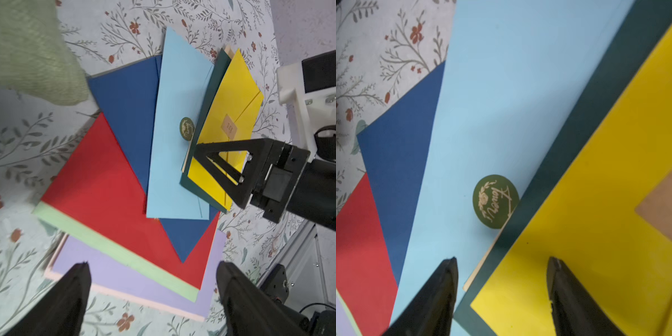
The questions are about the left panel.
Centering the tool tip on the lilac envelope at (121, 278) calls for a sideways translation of 38 millimeters left.
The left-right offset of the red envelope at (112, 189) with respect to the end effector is 46 millimeters left.
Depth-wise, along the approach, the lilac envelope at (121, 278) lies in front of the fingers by 60 millimeters.
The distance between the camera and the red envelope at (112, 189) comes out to 187 millimeters.
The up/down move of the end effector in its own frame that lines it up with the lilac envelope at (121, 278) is 94 millimeters down.
